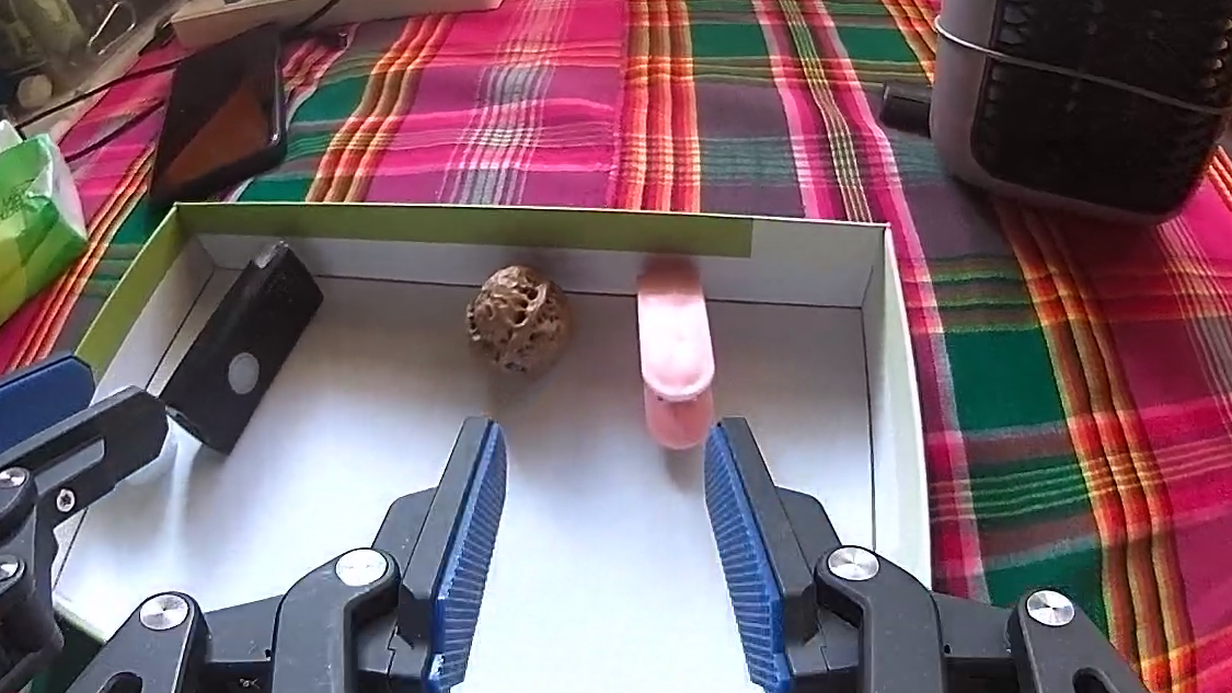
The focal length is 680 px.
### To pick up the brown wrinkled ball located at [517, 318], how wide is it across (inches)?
About 1.1 in across.

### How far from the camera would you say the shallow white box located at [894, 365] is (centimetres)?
15.2 cm, roughly.

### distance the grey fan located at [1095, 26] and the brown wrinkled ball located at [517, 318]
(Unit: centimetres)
The distance is about 19.6 cm.

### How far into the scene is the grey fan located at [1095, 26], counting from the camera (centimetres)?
Roughly 15.6 cm from the viewpoint.

